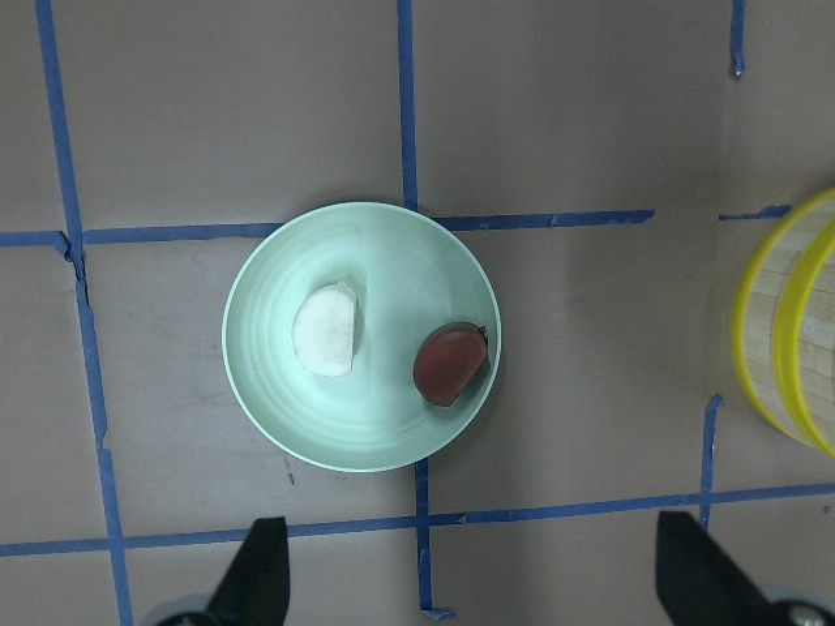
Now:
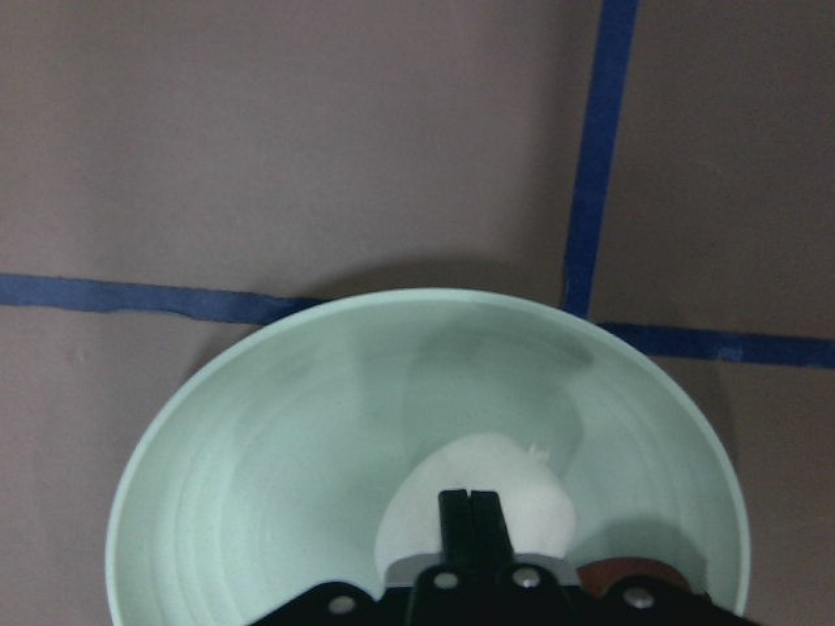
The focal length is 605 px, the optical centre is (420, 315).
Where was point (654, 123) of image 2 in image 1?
[430, 132]
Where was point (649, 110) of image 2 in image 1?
[427, 128]
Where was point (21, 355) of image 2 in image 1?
[176, 262]
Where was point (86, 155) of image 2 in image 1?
[202, 171]
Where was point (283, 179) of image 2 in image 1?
[283, 172]
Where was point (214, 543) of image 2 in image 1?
[268, 341]
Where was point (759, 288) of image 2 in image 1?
[489, 195]
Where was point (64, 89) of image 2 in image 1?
[192, 145]
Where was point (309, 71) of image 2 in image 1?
[290, 127]
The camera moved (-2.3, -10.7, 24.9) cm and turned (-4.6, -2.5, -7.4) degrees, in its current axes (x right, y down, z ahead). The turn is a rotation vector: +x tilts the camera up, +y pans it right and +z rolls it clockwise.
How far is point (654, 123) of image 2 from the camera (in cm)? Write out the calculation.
In image 1: (430, 132)
Lens distortion: small
Without the rotation = (430, 132) rotated by (4.6, 2.5, 7.4) degrees = (484, 82)
Parallax in x = 484 - 654 = -170 px
Pixels from centre = 484 - 420 = 64 px
Depth = (focal length * move right - pixels from centre * move ahead) / parallax = (605 * (-2.3) - 64 * 24.9) / (-170) = (-1391.5 - 1593.6) / (-170) = -2985.1 / (-170) = 17.6 cm
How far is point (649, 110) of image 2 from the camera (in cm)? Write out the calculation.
In image 1: (427, 128)
Lens distortion: small
Without the rotation = (427, 128) rotated by (4.6, 2.5, 7.4) degrees = (482, 77)
Parallax in x = 482 - 649 = -167 px
Pixels from centre = 482 - 420 = 62 px
Depth = (focal length * move right - pixels from centre * move ahead) / parallax = (605 * (-2.3) - 62 * 24.9) / (-167) = (-1391.5 - 1543.8) / (-167) = -2935.3 / (-167) = 17.6 cm
